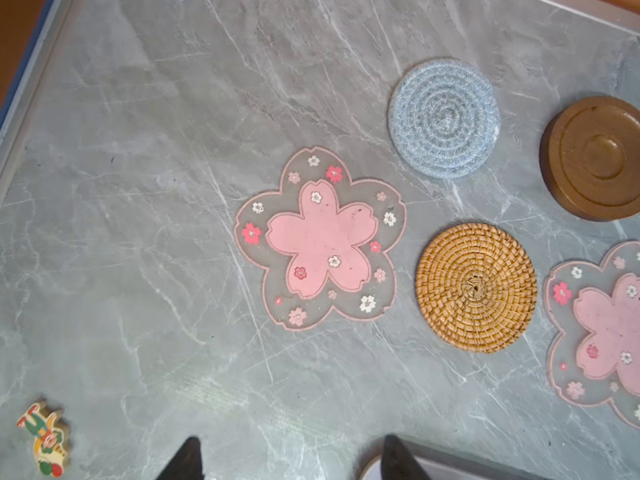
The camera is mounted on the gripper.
Width across the spiral coaster at column 442, row 106, please.
(a) 58 mm (b) 105 mm
(b) 105 mm
What's the rattan coaster at column 474, row 283's width?
(a) 107 mm (b) 161 mm
(a) 107 mm
Q: distance between the spiral coaster at column 442, row 106 and the brown coaster at column 601, row 145?
(a) 34 mm (b) 93 mm (c) 57 mm (d) 153 mm
(d) 153 mm
For this image, determine the depth of the spiral coaster at column 442, row 106.
(a) 175 mm (b) 102 mm (c) 521 mm (d) 302 mm
(d) 302 mm
